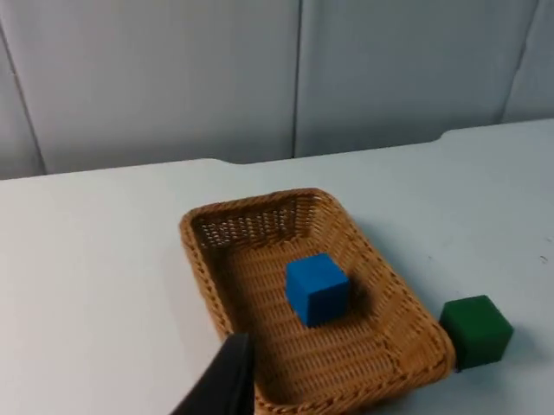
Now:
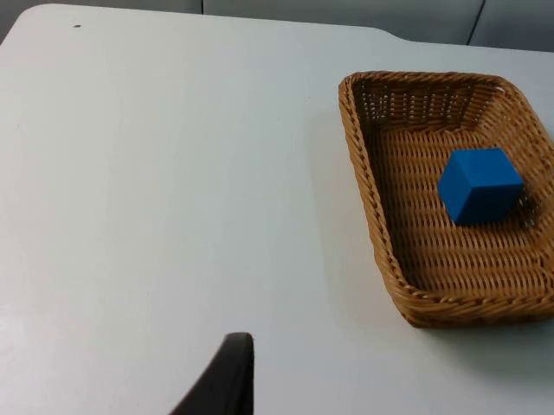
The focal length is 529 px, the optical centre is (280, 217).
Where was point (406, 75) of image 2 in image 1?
[236, 203]
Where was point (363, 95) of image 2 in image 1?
[204, 227]
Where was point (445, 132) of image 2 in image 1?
[284, 243]
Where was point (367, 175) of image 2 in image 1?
[216, 305]
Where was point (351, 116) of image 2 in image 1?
[193, 251]
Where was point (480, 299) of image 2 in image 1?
[331, 399]
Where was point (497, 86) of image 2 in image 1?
[315, 196]
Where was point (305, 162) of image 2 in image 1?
[163, 301]
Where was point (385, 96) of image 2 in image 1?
[224, 223]
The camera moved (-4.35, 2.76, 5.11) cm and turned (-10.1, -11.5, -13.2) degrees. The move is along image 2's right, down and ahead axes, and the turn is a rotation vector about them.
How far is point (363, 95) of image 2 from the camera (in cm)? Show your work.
In image 1: (204, 227)
Lens distortion: small
Without the rotation = (204, 227) rotated by (10.1, 11.5, 13.2) degrees = (320, 128)
Parallax in x = 320 - 363 = -43 px
Pixels from centre = 320 - 280 = 40 px
Depth = (focal length × move right - pixels from centre × move ahead) / parallax = (529 × (-4.35) - 40 × 5.11) / (-43) = (-2301.15 - 204.4) / (-43) = -2505.55 / (-43) = 58.3 cm
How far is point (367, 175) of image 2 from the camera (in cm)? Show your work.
In image 1: (216, 305)
Lens distortion: small
Without the rotation = (216, 305) rotated by (10.1, 11.5, 13.2) degrees = (315, 207)
Parallax in x = 315 - 367 = -52 px
Pixels from centre = 315 - 280 = 35 px
Depth = (focal length × move right - pixels from centre × move ahead) / parallax = (529 × (-4.35) - 35 × 5.11) / (-52) = (-2301.15 - 178.85) / (-52) = -2480 / (-52) = 47.7 cm
